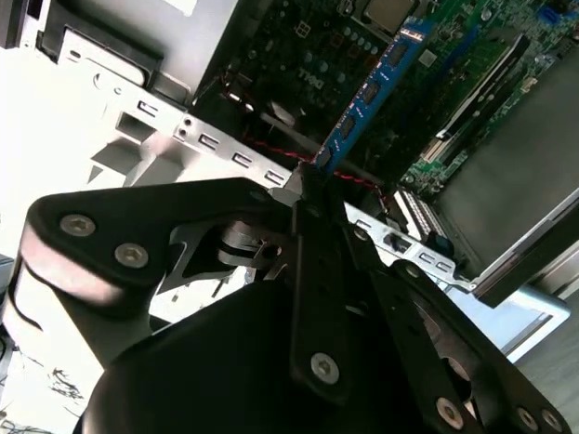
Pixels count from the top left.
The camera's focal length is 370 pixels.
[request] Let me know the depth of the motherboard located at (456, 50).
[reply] 12.7 in
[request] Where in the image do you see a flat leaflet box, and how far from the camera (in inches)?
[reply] not visible
